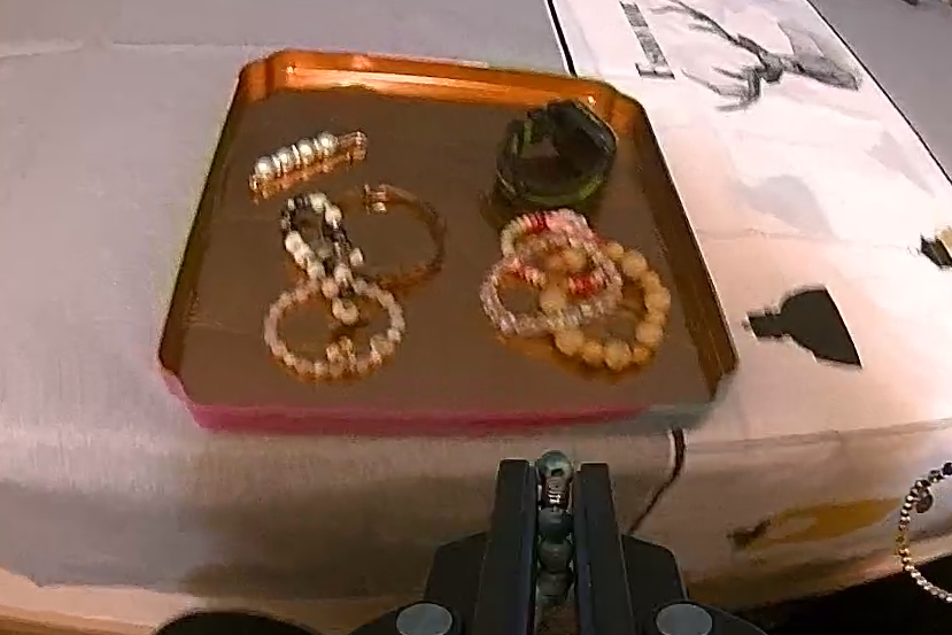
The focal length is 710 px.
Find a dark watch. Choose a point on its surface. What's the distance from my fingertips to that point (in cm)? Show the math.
Where the fingertips would meet: pixel (554, 484), depth ≈ 13.1 cm
Dark watch: pixel (557, 154), depth ≈ 38.2 cm
Forward = object depth − fingertip depth = 38.2 − 13.1 = 25.1 cm
Right of the fingertips ≈ 0.1 cm
Down from the fingertips ≈ -11.4 cm
Distance = √(forward² + right² + down²) = √(25.1² + 0.1² + (-11.4)²) = 27.6 cm
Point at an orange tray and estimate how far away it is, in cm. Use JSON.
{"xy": [435, 123], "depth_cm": 41.3}
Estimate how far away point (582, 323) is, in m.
0.329
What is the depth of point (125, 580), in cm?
32.1
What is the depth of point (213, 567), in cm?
31.2
